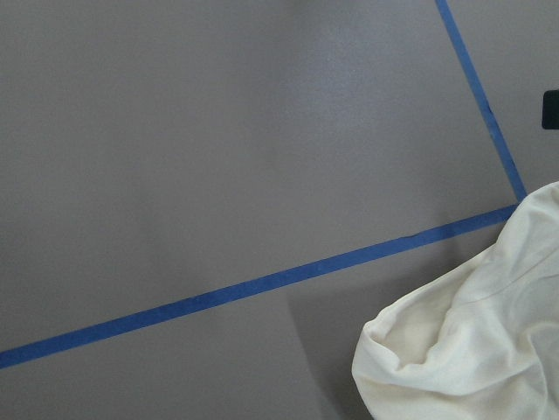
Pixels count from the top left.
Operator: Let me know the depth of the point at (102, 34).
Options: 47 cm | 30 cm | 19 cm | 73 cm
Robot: 30 cm
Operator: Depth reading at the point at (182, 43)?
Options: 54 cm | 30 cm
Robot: 30 cm
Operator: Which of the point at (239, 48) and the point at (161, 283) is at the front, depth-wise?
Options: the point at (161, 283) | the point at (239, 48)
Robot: the point at (161, 283)
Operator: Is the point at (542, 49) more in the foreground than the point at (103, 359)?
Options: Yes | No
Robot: No
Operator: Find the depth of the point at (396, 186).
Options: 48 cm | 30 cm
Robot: 30 cm
